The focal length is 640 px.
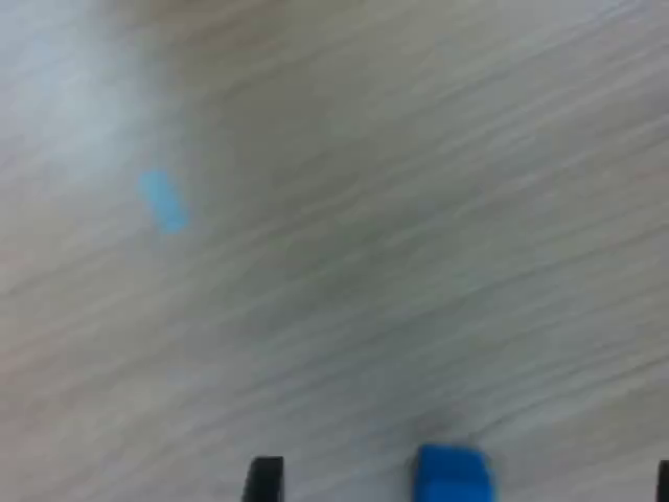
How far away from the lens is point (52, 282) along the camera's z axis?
0.822ft

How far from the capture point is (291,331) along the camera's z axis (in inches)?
9.96

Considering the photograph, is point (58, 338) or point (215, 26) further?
point (58, 338)

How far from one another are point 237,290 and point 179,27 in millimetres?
98

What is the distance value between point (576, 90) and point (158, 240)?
0.536 feet

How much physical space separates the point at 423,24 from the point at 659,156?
98mm

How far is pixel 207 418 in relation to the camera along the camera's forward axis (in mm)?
263

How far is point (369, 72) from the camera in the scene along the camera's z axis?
23.0 cm

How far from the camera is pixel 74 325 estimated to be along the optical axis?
0.835 feet

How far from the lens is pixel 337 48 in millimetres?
228

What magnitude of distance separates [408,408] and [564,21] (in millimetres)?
156

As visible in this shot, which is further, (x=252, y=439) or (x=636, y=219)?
(x=252, y=439)

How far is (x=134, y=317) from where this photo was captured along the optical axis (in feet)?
0.83

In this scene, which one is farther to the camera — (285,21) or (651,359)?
(651,359)

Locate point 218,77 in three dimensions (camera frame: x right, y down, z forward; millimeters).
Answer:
(-41, -63, 232)

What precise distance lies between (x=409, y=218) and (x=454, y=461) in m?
0.10

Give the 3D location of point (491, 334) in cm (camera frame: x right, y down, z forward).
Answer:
(6.2, 3.2, 25.2)

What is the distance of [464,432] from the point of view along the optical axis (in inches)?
10.31

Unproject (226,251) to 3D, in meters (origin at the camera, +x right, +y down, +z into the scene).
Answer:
(-0.041, -0.001, 0.246)

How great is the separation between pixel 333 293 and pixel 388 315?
23 mm

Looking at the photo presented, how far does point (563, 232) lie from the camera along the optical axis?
0.793 ft
